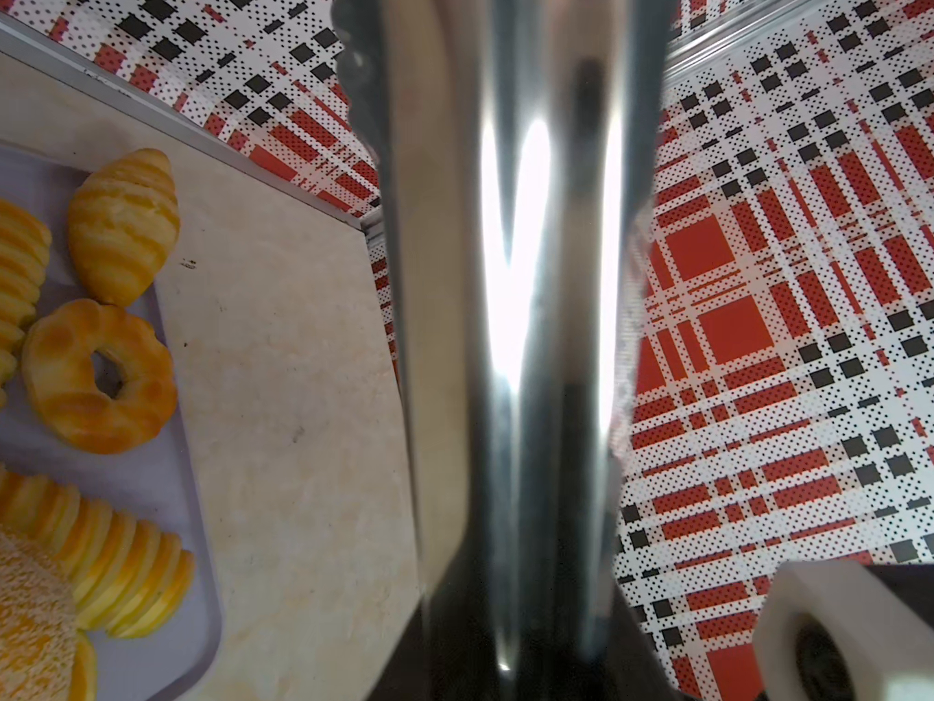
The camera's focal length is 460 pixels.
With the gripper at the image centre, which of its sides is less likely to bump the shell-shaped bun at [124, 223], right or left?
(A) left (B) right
(B) right
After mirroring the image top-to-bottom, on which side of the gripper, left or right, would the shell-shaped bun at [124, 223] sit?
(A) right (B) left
(B) left
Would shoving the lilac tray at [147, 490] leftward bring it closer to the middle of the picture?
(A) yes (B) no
(B) no
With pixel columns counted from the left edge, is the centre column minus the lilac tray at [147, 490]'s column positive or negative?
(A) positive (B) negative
(A) positive
